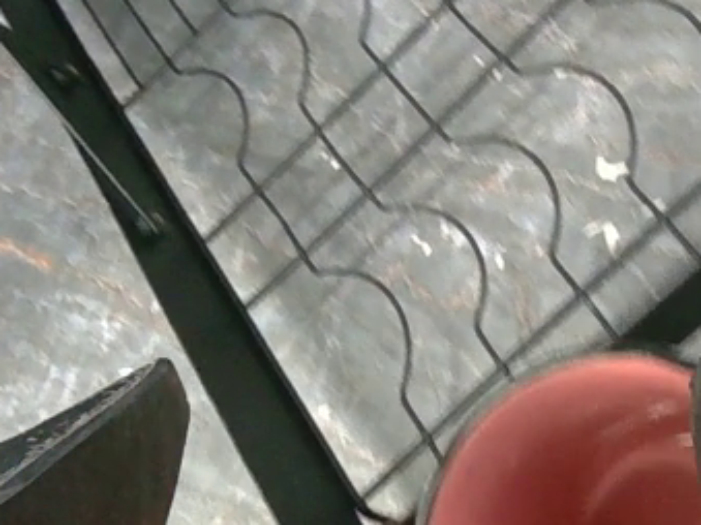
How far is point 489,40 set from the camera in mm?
353

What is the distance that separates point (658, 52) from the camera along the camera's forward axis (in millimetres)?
319

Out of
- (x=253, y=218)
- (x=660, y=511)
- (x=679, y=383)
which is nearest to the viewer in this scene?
(x=679, y=383)

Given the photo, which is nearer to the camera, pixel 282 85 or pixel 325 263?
pixel 325 263

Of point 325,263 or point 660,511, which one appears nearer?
point 660,511

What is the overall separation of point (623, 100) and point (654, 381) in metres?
0.167

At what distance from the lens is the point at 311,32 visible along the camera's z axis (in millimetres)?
402

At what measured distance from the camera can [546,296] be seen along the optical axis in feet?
1.033

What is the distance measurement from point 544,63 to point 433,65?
48 mm

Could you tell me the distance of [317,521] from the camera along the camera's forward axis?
32.9 cm

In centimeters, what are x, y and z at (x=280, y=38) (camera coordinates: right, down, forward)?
(-3.0, -10.1, 41.0)

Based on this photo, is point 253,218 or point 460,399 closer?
point 460,399

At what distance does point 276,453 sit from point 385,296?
73 mm

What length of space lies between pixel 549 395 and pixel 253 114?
25.0 cm

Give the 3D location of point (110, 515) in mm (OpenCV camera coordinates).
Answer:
(-31, 33, 119)

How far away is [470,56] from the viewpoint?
35.6cm

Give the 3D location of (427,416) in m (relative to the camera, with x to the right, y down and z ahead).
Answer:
(0.029, 0.057, 0.326)

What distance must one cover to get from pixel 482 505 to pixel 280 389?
0.169 meters

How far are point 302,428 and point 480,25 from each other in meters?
0.175

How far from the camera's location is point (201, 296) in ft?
1.263

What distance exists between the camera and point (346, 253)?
0.365m

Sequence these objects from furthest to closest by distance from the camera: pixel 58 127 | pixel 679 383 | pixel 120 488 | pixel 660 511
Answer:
pixel 58 127 > pixel 660 511 > pixel 679 383 > pixel 120 488

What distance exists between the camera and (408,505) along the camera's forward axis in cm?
32.1
